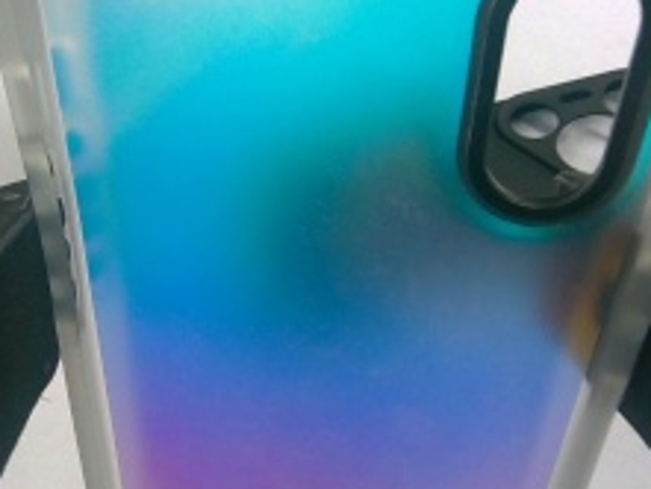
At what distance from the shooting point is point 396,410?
9.0 cm

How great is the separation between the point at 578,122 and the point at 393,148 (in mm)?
205

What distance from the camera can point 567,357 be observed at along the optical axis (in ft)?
0.285

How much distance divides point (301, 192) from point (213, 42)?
0.020 metres

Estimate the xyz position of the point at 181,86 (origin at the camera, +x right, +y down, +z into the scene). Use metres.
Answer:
(-0.016, -0.017, 0.069)

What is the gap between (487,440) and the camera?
0.304ft

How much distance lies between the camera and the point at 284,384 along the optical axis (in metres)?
0.087

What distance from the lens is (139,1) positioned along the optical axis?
0.065m

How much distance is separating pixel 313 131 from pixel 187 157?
1.5cm

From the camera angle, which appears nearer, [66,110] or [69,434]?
[66,110]

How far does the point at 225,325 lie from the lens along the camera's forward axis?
0.272 ft

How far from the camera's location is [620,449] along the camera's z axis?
19.9 centimetres

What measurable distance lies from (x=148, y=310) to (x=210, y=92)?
0.098 ft

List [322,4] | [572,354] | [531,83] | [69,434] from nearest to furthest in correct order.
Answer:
[322,4]
[572,354]
[69,434]
[531,83]

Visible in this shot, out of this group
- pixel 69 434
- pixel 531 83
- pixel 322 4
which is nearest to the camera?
pixel 322 4

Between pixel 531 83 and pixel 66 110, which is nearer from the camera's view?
pixel 66 110

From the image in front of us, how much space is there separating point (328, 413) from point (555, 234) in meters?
0.038

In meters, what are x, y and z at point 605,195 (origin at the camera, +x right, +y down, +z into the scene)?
(0.032, -0.006, 0.077)

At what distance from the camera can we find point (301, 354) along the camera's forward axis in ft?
0.281

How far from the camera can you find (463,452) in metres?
0.094

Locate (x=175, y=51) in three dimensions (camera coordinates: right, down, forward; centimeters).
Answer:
(-1.6, -2.1, 6.7)

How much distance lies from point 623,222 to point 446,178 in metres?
0.022

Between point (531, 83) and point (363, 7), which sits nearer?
point (363, 7)
